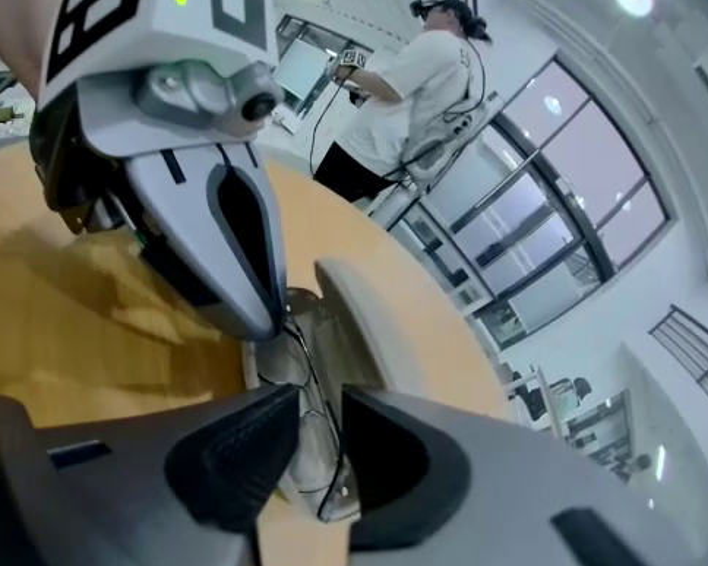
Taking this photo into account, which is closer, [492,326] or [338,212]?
[338,212]

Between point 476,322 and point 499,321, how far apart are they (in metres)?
0.468

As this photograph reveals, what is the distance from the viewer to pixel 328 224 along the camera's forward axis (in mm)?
364

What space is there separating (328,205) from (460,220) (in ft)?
12.883

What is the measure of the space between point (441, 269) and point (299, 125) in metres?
4.201

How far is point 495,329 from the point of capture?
393.0cm

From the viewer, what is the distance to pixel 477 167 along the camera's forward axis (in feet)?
10.873

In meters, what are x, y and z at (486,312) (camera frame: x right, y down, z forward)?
(2.484, 0.545, 3.922)

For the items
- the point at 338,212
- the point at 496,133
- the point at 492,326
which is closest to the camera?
the point at 338,212

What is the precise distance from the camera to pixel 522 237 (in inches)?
131.22

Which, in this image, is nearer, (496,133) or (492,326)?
(496,133)

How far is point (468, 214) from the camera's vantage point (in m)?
3.613

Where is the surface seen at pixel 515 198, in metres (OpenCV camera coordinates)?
(2.720, -1.365, 3.211)

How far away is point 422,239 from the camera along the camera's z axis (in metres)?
4.074

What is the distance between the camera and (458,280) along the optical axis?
13.092 feet

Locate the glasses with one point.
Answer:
[321, 448]

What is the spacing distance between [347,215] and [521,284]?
4.283 meters

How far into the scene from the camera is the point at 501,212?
338.0cm
